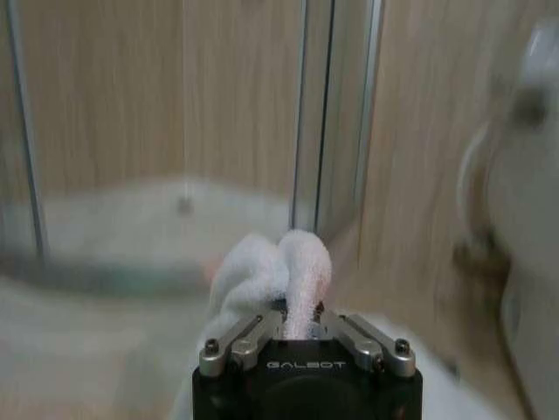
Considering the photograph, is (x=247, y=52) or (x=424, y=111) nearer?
(x=424, y=111)

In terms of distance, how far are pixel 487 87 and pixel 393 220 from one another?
0.325 m

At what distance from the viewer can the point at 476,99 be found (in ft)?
2.263

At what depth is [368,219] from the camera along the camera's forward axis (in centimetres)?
81.8

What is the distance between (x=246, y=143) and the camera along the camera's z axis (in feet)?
3.132

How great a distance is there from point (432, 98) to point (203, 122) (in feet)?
2.382

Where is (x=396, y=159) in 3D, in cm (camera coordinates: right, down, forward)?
(31.3, -10.8, 77.3)

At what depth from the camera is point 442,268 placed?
0.752 meters

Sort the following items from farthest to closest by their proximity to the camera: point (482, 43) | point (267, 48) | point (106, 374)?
point (267, 48) > point (482, 43) > point (106, 374)

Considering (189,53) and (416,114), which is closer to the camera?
(416,114)

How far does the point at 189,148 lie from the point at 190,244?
0.913 feet

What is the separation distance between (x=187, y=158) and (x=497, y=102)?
94.7 centimetres

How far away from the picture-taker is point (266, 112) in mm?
917

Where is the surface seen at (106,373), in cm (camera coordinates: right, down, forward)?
(-22.1, 15.2, 35.5)

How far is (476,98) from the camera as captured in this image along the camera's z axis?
27.14 inches

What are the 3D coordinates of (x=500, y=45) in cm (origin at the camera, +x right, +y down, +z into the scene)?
(51.5, -29.5, 66.4)

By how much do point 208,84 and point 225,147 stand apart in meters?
0.175

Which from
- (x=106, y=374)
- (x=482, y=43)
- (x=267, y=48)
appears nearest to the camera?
(x=106, y=374)

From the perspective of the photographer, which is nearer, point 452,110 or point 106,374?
point 106,374

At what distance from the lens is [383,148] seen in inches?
30.69

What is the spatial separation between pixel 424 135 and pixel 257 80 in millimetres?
512

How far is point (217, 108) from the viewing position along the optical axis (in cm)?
98.5

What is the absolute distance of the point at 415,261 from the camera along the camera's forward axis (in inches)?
30.47
